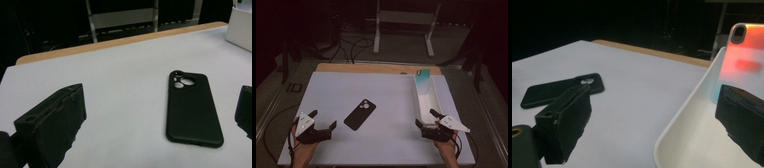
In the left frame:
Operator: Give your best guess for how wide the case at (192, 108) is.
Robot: 7.6 cm.
